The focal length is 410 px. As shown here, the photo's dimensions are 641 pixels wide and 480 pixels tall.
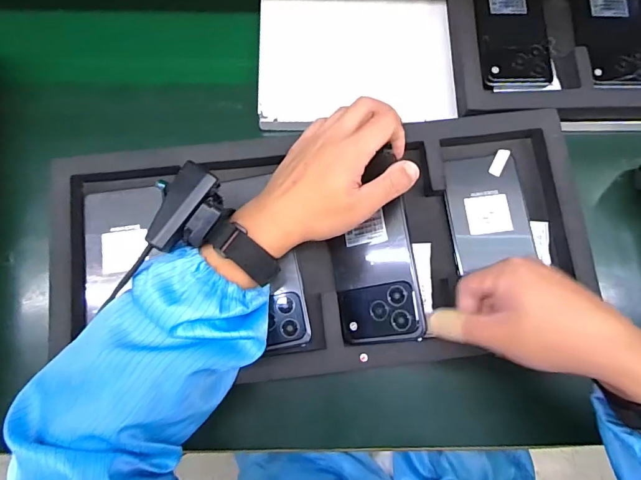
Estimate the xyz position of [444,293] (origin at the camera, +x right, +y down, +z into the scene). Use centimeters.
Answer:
(11.6, 5.1, 38.2)

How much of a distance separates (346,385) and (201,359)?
0.186 meters

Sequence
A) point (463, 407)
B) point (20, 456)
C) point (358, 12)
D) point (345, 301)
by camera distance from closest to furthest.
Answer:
point (20, 456) < point (345, 301) < point (463, 407) < point (358, 12)

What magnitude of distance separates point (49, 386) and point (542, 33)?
569 millimetres

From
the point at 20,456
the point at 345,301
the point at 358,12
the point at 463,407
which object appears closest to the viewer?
the point at 20,456

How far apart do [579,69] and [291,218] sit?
0.354m

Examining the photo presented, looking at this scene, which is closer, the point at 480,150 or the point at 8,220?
the point at 480,150

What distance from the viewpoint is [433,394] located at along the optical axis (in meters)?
0.416

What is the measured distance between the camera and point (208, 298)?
28.4cm

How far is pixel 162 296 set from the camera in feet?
0.934

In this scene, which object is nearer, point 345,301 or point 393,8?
point 345,301

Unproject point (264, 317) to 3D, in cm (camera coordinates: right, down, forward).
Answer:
(-4.4, 6.1, 32.0)

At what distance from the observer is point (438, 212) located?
0.394m

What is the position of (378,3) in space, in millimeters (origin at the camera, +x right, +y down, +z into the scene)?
(67, -274, 472)

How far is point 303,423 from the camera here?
0.412 m

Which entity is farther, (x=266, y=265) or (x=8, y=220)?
(x=8, y=220)

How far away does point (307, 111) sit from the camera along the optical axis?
437 mm

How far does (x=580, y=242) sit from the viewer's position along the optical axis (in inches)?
14.76

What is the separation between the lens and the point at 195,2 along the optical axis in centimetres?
70.4

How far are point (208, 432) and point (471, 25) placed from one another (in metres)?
0.485

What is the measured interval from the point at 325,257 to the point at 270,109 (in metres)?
0.173

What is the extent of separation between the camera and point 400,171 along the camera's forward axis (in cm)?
32.7

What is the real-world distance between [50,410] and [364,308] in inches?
9.54
